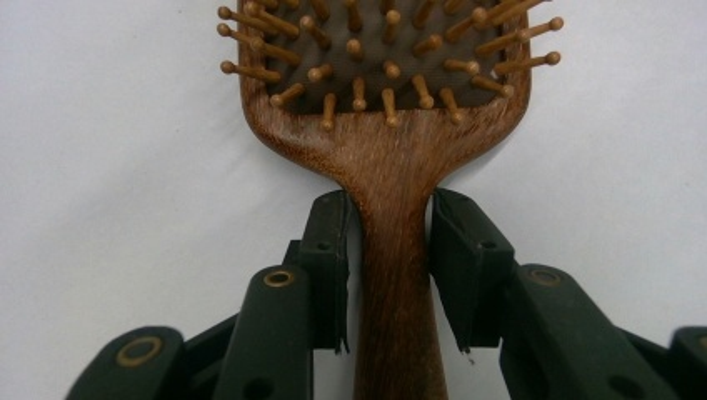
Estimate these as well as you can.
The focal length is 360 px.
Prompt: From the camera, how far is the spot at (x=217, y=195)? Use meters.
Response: About 0.113 m

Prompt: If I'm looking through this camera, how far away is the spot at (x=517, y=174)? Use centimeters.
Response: About 11.1 cm

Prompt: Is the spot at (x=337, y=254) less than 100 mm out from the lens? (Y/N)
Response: Y

